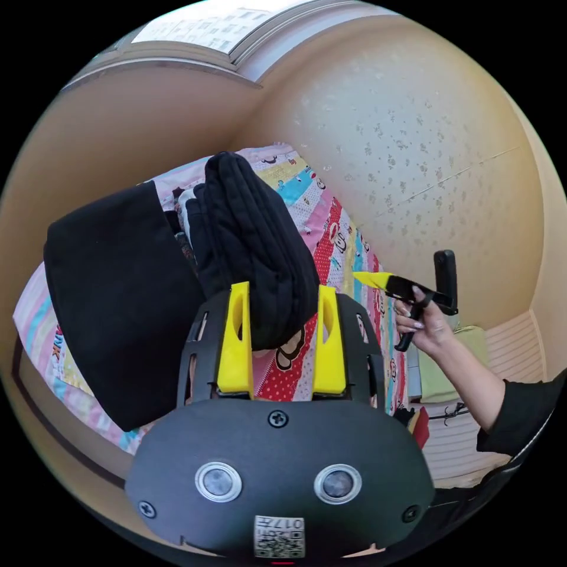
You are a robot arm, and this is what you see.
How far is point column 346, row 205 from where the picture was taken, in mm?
1349 millimetres.
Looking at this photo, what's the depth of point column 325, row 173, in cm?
120.1 centimetres.
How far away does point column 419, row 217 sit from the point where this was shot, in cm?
About 115.1 centimetres from the camera.
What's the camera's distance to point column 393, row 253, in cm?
150.9 centimetres from the camera.
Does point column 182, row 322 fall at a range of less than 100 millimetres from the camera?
no
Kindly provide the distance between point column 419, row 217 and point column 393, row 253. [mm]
Around 467 millimetres, point to point.
